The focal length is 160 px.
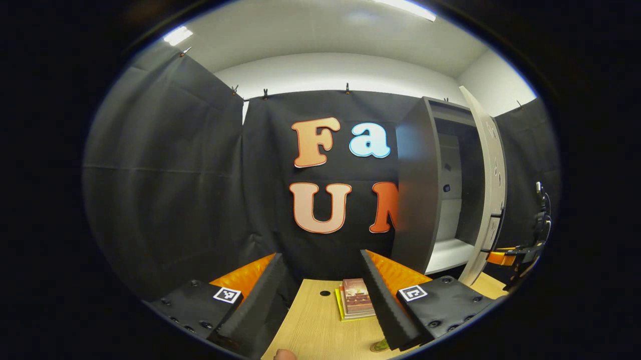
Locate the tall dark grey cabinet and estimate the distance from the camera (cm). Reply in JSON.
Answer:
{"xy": [413, 200], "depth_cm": 52.0}

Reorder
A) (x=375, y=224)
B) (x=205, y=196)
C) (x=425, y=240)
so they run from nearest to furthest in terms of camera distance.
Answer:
(x=425, y=240) < (x=205, y=196) < (x=375, y=224)

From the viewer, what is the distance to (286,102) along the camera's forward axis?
0.893 m

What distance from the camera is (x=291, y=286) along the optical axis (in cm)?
84.1

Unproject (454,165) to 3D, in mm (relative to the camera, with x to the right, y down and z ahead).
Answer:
(690, -94, 599)

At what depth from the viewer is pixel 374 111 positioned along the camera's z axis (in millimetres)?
858

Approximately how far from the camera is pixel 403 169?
0.619 m

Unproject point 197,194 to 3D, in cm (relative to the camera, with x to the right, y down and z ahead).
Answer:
(-49.4, 5.9, 50.3)

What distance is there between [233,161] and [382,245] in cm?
97.2

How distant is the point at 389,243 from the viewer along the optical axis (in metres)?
0.761

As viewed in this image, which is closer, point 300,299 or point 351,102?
point 300,299

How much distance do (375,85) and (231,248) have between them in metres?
1.491

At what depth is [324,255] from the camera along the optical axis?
2.716ft

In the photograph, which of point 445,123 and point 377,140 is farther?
point 377,140

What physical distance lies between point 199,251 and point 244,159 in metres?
0.624

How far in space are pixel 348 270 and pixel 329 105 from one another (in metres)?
1.150

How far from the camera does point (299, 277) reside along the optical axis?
0.858 metres

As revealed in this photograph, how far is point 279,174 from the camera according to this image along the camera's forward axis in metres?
0.901

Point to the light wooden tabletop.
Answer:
(310, 330)
